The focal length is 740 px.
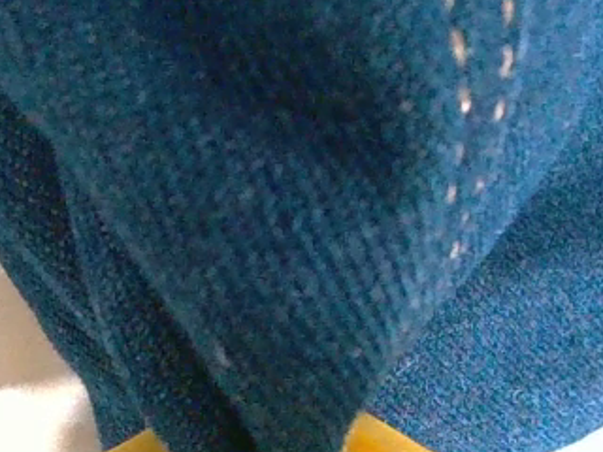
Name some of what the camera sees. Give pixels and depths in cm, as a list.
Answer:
- denim skirt [240,104]: 5.9 cm

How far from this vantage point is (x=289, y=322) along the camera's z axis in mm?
60

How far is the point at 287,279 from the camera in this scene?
60 millimetres

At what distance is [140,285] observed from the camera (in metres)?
0.064

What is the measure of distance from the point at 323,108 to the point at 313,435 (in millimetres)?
27

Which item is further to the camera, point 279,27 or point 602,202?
point 602,202

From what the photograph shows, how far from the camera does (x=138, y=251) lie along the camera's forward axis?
0.062 m

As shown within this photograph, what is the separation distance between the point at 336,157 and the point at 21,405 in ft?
0.225

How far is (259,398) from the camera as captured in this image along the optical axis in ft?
0.203

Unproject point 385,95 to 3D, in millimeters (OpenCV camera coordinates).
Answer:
(6, -10, 58)

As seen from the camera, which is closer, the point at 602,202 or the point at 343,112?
the point at 343,112

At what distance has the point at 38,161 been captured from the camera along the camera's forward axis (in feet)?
0.228

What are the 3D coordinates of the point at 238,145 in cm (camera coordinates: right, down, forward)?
(-0.5, -0.6, 5.9)

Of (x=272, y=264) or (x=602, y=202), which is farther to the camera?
(x=602, y=202)

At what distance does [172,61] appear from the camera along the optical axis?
5.9cm

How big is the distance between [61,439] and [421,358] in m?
0.054

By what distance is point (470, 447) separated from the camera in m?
0.112
